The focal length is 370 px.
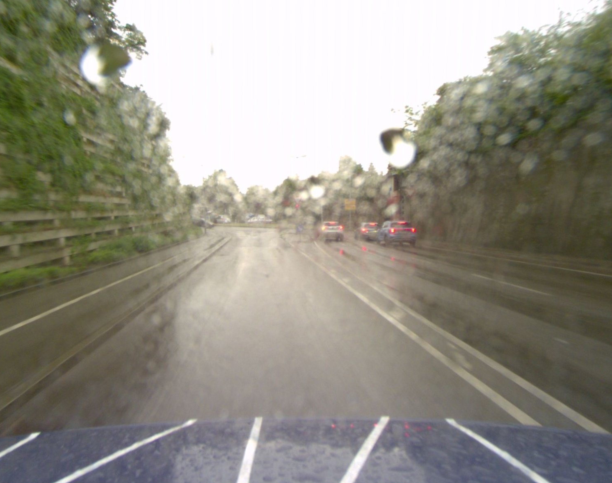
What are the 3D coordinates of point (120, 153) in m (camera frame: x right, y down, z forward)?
(-10.20, -4.78, 19.01)

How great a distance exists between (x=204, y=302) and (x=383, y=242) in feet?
68.3

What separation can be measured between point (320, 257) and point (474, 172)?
11.3 metres

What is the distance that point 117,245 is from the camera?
13.6 metres

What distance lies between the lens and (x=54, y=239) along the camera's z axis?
1035 centimetres

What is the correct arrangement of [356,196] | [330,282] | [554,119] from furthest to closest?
1. [356,196]
2. [554,119]
3. [330,282]

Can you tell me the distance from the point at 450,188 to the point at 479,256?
20.3 feet

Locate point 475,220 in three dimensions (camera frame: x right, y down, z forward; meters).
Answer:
(8.71, -1.14, 21.08)

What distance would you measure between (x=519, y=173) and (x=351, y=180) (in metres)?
47.9

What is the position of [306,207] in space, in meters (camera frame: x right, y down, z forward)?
(-0.48, -5.74, 63.92)

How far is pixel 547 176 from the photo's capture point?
16.0m

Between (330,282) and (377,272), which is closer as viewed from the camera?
(330,282)

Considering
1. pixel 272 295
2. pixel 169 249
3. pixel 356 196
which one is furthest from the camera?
pixel 356 196

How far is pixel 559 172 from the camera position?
15.4 meters

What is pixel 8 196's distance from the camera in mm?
8628

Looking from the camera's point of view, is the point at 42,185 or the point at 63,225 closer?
the point at 42,185

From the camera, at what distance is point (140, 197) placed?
746 inches

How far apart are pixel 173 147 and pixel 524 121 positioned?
28217 mm

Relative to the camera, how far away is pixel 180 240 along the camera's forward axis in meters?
23.0

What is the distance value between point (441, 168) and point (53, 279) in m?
25.0

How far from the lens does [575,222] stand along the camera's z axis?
1404 cm

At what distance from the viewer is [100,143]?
1668 centimetres

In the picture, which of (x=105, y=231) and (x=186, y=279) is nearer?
(x=186, y=279)
